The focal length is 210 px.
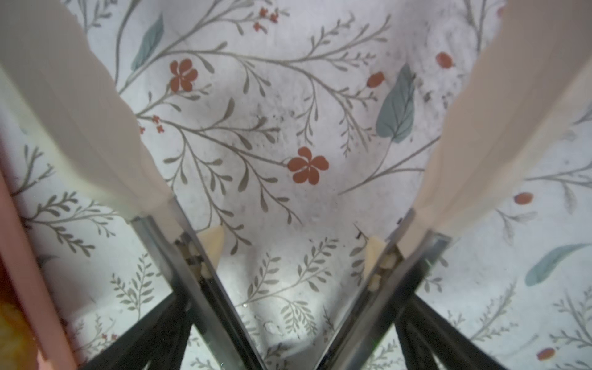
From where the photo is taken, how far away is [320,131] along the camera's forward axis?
10.2cm

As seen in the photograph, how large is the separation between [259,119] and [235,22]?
0.144ft

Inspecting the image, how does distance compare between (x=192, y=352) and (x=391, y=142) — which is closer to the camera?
(x=391, y=142)

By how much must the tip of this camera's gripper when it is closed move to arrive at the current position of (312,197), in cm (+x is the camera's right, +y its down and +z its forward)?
(1.0, -4.2, 1.1)

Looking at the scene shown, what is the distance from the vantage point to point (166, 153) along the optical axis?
4.30 inches

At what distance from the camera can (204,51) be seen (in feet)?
0.334

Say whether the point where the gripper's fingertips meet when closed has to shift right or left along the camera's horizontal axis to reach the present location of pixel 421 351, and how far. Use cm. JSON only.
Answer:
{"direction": "right", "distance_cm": 5.0}

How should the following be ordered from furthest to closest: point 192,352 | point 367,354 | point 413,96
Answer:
point 192,352 > point 413,96 > point 367,354

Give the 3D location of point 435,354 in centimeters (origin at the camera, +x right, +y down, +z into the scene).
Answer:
(4.7, 5.5, 6.9)

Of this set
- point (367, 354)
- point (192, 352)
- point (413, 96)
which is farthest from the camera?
point (192, 352)

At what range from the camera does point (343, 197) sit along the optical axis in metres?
0.104

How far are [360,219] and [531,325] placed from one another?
0.326 ft

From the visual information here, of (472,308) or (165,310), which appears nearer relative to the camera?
(165,310)

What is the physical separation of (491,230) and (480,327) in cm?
4.8

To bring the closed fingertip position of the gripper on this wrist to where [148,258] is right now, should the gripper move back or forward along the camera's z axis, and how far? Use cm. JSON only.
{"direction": "forward", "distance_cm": 2.3}

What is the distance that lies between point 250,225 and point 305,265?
0.116 feet

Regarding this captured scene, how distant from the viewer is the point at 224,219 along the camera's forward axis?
0.111m

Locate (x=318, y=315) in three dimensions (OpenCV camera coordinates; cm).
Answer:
(1.3, 6.9, 11.3)

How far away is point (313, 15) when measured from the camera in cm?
9.6

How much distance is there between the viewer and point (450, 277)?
0.344ft

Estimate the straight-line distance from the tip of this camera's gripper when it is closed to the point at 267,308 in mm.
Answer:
30

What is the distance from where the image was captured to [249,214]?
0.109m

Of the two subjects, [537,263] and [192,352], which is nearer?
[537,263]

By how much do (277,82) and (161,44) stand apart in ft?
0.199

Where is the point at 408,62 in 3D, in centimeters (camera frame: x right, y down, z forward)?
(5.3, -5.0, 9.5)

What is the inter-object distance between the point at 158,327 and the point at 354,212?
0.298 ft

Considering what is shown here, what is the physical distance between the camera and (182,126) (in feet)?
0.351
